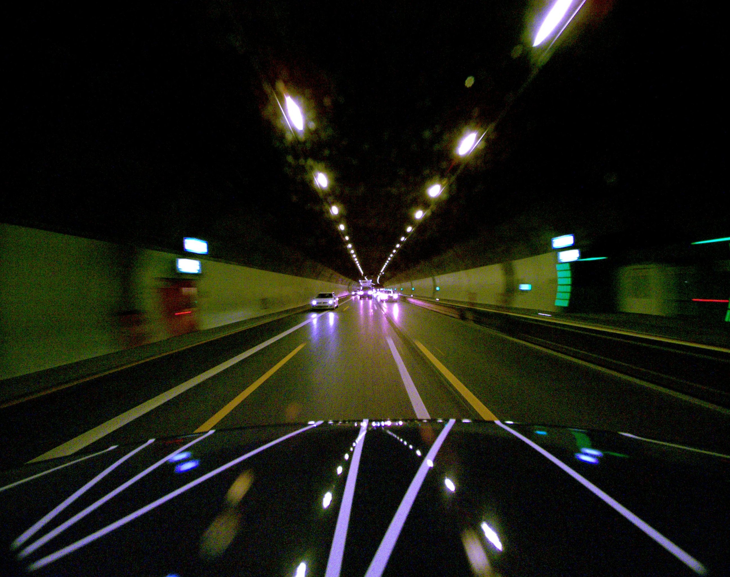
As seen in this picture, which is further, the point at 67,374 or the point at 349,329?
the point at 349,329

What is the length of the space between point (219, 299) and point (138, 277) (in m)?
4.45

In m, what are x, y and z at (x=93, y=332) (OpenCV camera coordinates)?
(-7.02, 1.06, 6.59)

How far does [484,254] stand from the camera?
64.6 feet

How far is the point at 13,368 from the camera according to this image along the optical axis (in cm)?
502

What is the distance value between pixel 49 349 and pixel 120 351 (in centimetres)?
152

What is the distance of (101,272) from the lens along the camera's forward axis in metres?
6.81

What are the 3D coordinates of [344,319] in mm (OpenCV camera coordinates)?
(-1270, 1581, 14533)

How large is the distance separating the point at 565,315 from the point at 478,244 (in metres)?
8.54

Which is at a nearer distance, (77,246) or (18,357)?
(18,357)

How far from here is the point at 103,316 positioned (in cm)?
692

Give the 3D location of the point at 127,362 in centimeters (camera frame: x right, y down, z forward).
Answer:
(-590, 176, 632)

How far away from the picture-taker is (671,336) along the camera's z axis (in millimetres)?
7257

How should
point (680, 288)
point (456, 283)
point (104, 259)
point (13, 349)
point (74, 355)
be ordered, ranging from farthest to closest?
point (456, 283) → point (680, 288) → point (104, 259) → point (74, 355) → point (13, 349)

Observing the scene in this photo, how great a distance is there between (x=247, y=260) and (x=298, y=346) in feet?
28.4

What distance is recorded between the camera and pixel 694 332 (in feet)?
24.9

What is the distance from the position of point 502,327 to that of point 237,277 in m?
12.8

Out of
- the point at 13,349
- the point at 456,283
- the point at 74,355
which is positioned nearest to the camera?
the point at 13,349

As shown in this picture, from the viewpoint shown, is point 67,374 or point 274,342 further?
point 274,342

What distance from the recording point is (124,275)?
732cm

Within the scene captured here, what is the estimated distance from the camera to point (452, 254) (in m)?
25.4

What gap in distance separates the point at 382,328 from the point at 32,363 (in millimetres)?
9353

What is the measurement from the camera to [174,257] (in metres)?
9.18
